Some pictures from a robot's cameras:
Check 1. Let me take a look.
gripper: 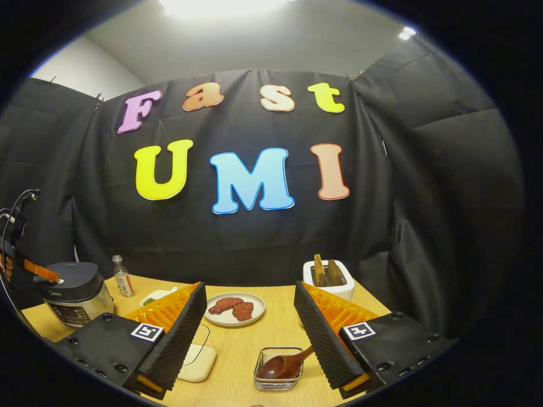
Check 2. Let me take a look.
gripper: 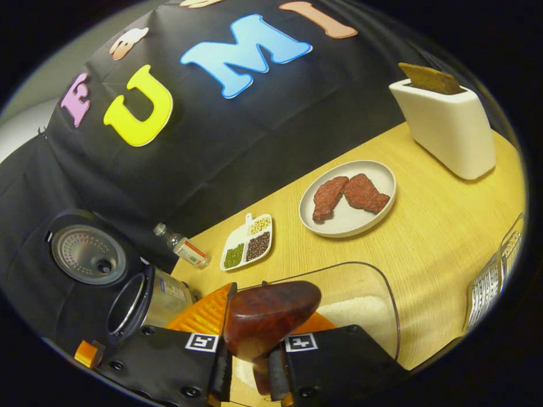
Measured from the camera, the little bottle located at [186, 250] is 0.476 meters away.
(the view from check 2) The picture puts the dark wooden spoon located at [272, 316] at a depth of 0.052 meters.
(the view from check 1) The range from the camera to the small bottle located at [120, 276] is 0.464 meters.
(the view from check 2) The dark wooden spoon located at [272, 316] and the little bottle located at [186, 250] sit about 0.504 meters from each other.
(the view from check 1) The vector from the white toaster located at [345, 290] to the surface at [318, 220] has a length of 0.485 meters.
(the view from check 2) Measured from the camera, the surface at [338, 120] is 0.498 meters away.
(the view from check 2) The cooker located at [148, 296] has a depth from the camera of 0.217 meters.
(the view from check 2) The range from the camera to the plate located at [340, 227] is 0.314 meters.
